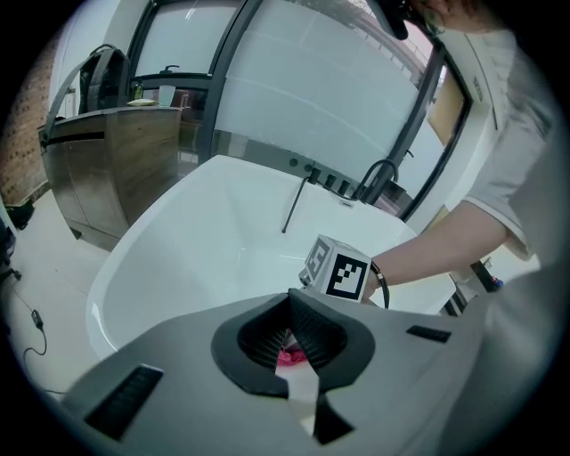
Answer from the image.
> Pixel <409, 223> to the dark arched faucet seen at <366, 178>, how far? (Unit: mm)
1721
> Please report the distance between the lens and the dark arched faucet seen at <366, 178>. (Unit: mm)
648
> From this vantage point, how far off is pixel <237, 256>? (Unit: mm)
705
> Camera-wise, pixel <376, 170> or pixel <242, 150>, which is closer?
pixel <242, 150>
> Who's farther from the camera here, pixel <273, 253> or pixel <409, 223>?
pixel <409, 223>
> Identify whichever of pixel <305, 221> and pixel <189, 240> lies farther from the camera.
pixel <305, 221>
